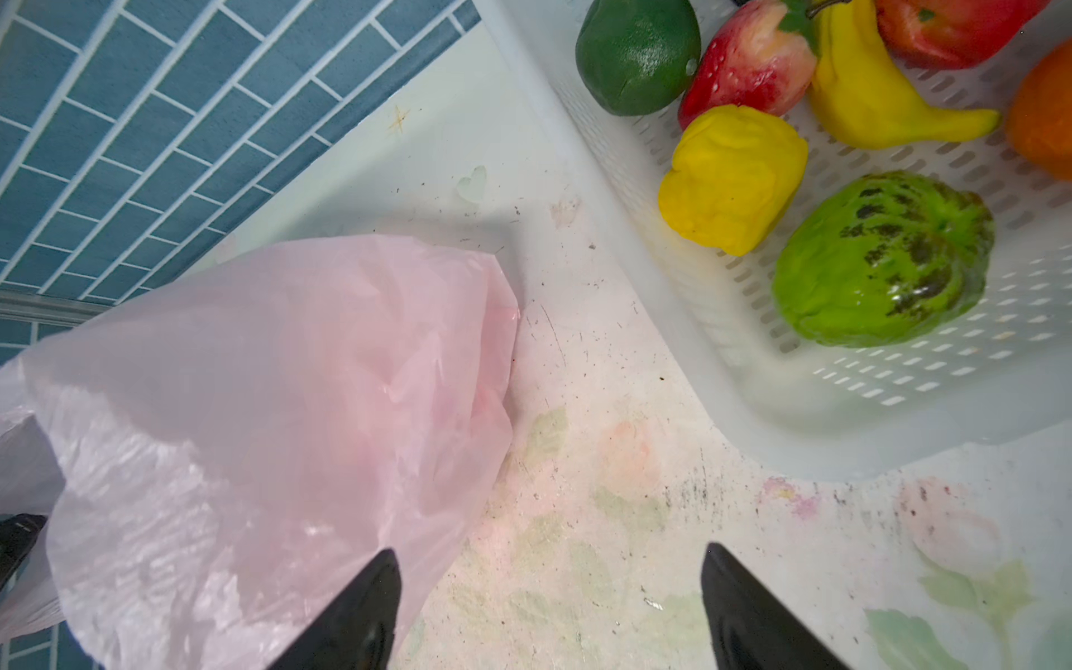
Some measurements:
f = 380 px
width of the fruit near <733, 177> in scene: 6.2 centimetres.
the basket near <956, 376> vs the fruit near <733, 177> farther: The fruit.
